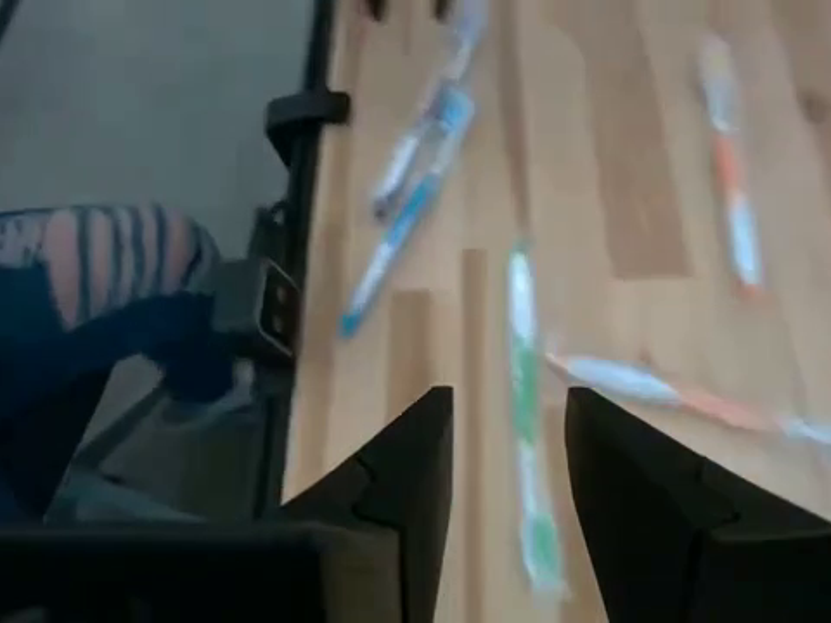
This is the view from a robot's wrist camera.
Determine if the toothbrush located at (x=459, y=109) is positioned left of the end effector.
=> yep
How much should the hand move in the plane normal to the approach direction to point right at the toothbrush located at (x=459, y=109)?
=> Shift 0.4 in to the left and 2.0 in up.
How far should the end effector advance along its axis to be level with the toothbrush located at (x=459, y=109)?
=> The toothbrush located at (x=459, y=109): 12.5 in.
